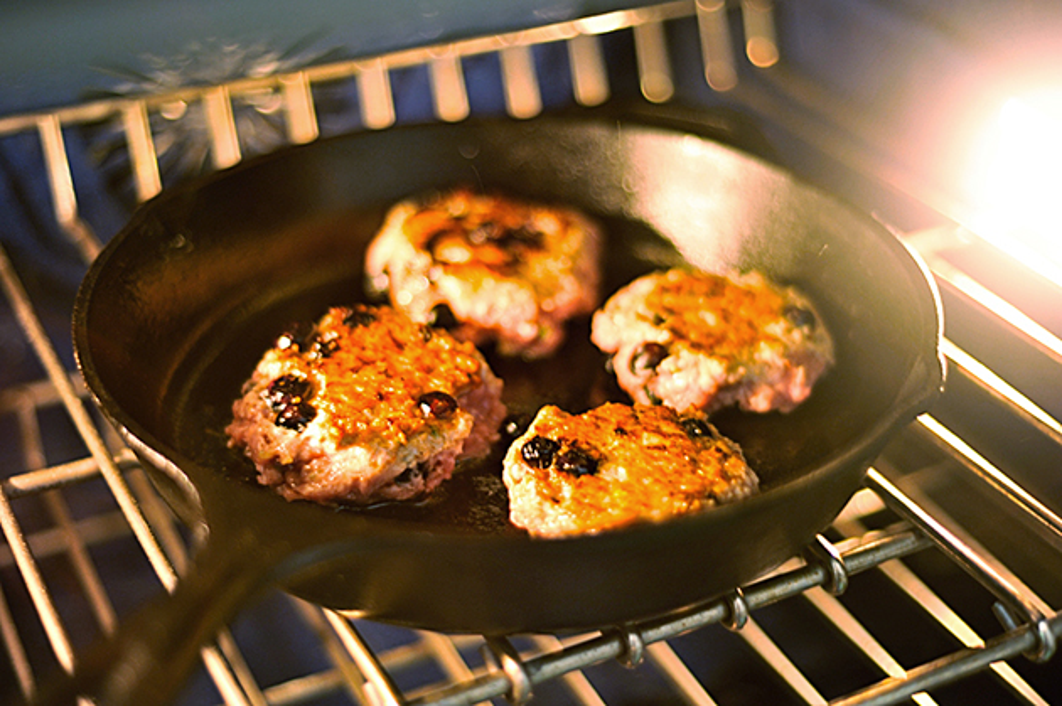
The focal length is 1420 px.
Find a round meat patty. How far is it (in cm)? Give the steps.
Pixel: (364, 410)
Endpoints: (226, 430), (499, 390)
Size in pixels = √((499 - 226)² + (430 - 390)²) = 276 px
Real size ≈ 7.8 cm
Distance from the camera = focal length × real size / size in pixels = 1420 × 7.8 / 276 = 40.1 cm
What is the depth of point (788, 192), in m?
0.460
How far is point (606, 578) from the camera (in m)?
0.333
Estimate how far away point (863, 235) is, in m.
0.432
